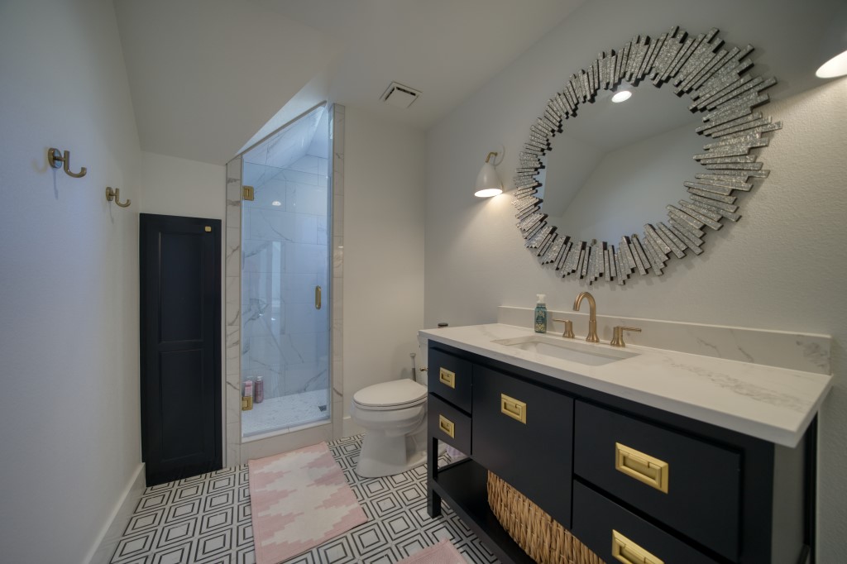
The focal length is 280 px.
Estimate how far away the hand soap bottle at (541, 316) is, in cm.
138.7
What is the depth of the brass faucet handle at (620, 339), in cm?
107.3
